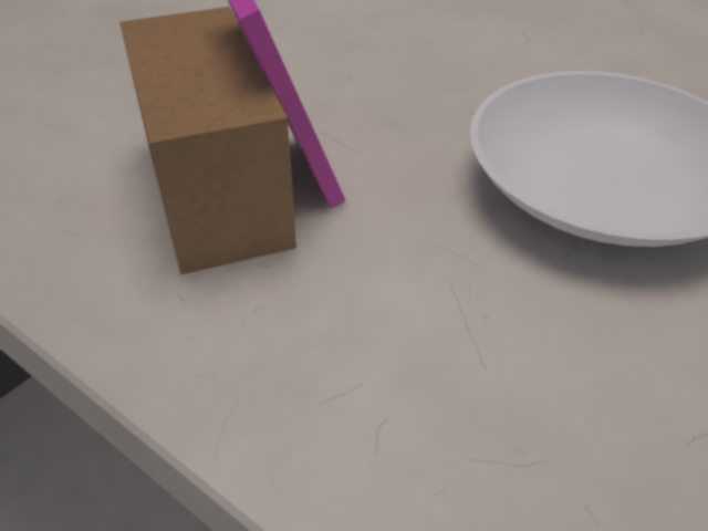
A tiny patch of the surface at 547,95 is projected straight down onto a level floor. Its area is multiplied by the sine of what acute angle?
41°
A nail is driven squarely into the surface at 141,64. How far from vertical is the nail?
0°
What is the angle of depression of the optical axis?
44°
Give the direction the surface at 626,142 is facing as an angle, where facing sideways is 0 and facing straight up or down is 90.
76°
